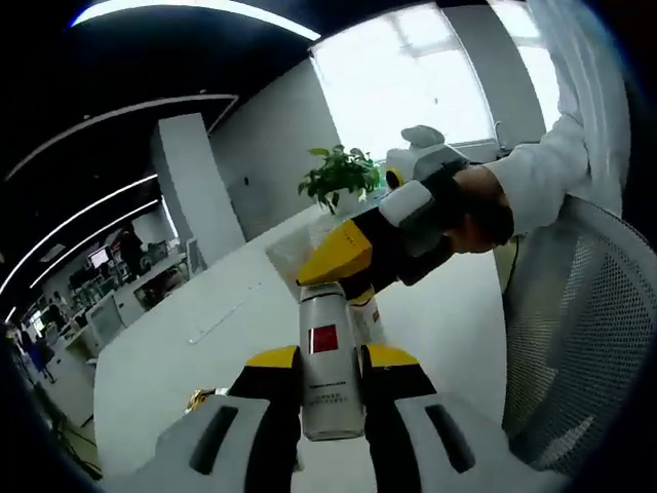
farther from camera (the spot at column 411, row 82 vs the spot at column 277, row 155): The spot at column 277, row 155.
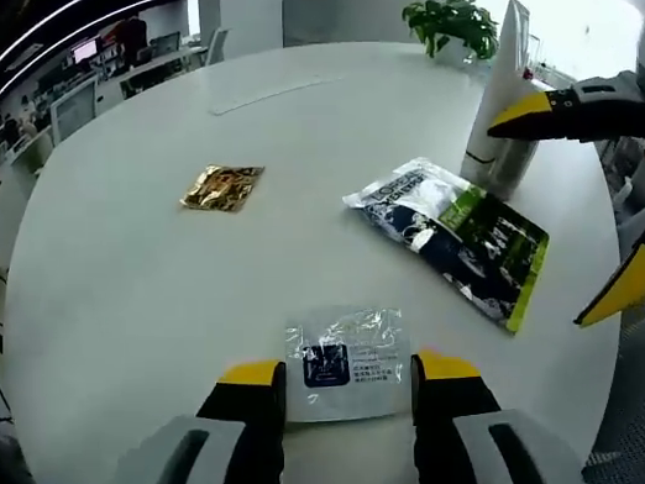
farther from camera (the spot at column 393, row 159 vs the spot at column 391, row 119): The spot at column 391, row 119.
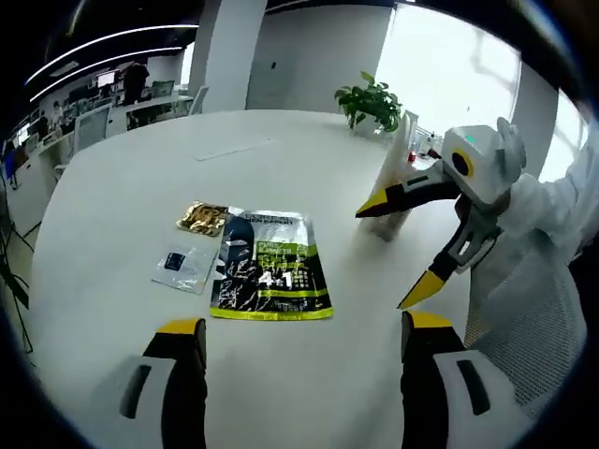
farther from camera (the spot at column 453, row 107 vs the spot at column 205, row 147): The spot at column 453, row 107.
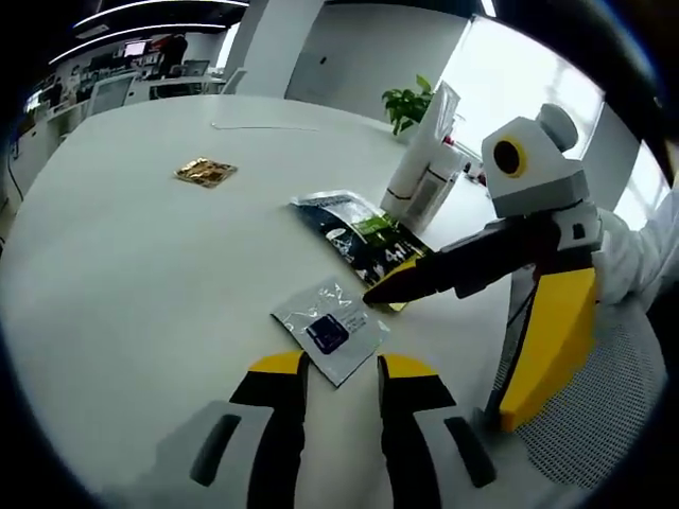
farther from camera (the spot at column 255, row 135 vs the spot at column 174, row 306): The spot at column 255, row 135.
